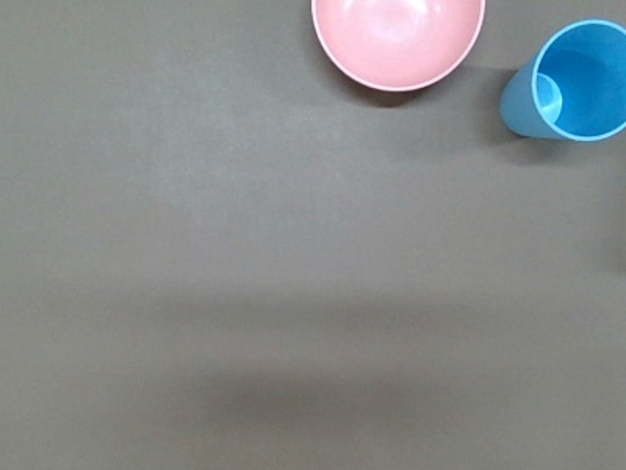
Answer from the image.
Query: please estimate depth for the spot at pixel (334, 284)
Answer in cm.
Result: 54.8 cm.
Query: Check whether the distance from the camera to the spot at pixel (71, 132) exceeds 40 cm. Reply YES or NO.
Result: YES.
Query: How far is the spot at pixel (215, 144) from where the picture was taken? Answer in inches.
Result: 21.1 in.
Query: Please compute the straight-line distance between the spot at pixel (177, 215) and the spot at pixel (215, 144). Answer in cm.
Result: 7.1 cm.
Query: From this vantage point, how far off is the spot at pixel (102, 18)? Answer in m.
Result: 0.526 m.
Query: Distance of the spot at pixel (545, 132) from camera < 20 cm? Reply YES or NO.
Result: NO.
